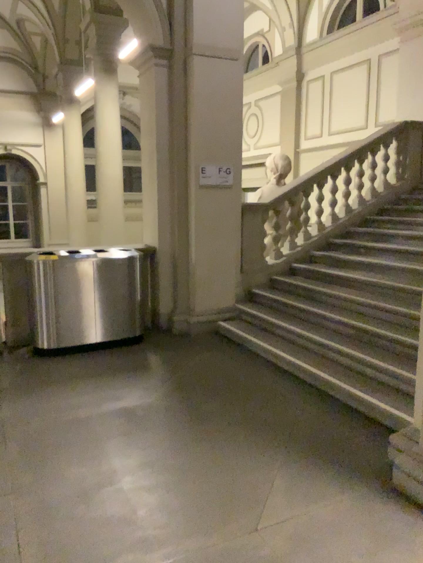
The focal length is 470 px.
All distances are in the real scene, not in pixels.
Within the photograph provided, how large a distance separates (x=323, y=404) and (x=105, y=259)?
2563 millimetres

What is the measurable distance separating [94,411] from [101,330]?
155cm

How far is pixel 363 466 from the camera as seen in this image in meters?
2.75

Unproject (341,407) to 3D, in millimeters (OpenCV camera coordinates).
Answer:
(989, 996, 3559)

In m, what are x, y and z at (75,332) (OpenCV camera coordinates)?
(-1.39, 0.58, 4.82)

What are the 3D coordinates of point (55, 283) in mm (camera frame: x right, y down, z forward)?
(-1531, 83, 4637)

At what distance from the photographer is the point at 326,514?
7.66ft

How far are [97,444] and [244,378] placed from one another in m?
1.54

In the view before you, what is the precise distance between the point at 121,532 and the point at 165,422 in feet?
3.64

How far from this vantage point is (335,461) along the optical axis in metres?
2.80

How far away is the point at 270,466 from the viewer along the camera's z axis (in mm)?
2750

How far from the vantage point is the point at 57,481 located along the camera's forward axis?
2602 mm

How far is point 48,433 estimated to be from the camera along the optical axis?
3139 millimetres

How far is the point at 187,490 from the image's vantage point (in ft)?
8.27

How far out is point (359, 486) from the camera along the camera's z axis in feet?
8.43

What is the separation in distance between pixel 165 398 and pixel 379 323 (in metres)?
2.06

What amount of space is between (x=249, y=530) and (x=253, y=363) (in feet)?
7.68

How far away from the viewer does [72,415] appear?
339 cm
